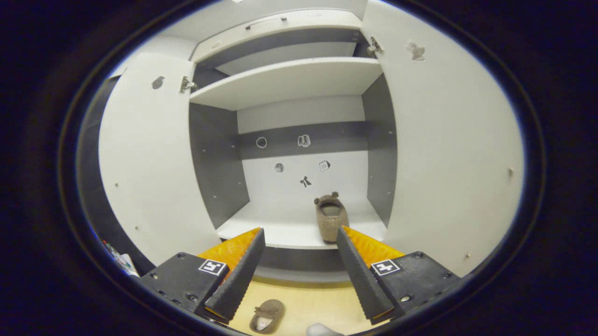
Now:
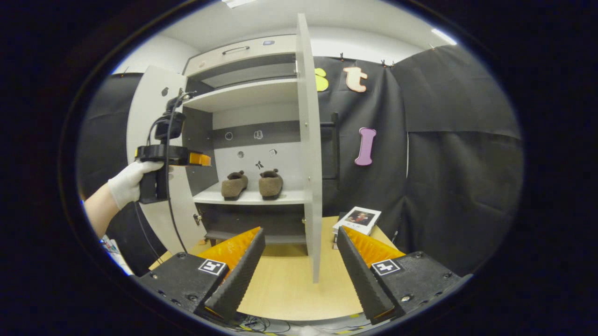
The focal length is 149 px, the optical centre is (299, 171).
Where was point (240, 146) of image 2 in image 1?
[278, 156]
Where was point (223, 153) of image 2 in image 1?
[254, 166]
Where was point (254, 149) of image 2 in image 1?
[298, 160]
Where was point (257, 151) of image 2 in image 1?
[302, 163]
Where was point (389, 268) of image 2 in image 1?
on the gripper
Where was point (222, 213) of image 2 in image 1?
hidden
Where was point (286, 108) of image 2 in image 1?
[341, 104]
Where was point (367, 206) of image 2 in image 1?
hidden
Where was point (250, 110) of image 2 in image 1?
[290, 106]
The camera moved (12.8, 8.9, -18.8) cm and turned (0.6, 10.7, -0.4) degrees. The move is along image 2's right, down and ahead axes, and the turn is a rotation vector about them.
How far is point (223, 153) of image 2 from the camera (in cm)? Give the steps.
In image 1: (254, 166)
Lens distortion: too large to triangulate
Depth ≈ 74.1 cm
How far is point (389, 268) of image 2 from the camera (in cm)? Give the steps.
In image 1: it moves with the camera, so can't triangulate
Depth ≈ 5.8 cm
